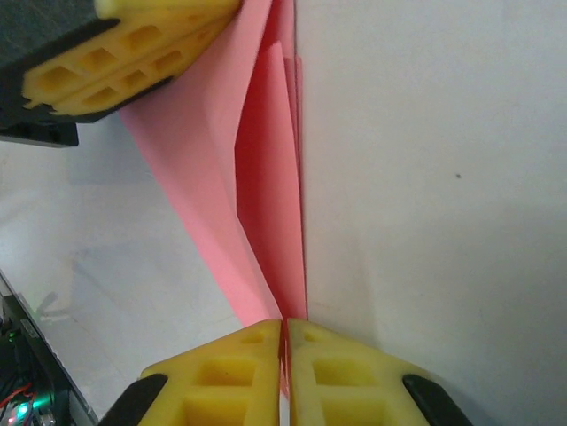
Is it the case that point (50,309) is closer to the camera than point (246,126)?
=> no
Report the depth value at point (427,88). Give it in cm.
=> 6.7
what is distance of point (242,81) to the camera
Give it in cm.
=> 10.0
